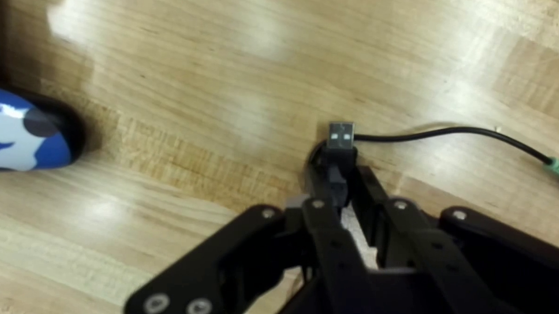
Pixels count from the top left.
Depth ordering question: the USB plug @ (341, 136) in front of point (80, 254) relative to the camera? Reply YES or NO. YES
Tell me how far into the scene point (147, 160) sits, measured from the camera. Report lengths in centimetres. 17.8 centimetres
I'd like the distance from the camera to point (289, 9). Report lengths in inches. 6.3 inches
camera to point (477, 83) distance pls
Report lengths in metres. 0.165 metres
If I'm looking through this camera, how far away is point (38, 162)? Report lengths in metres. 0.153 metres
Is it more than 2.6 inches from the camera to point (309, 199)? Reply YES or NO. YES
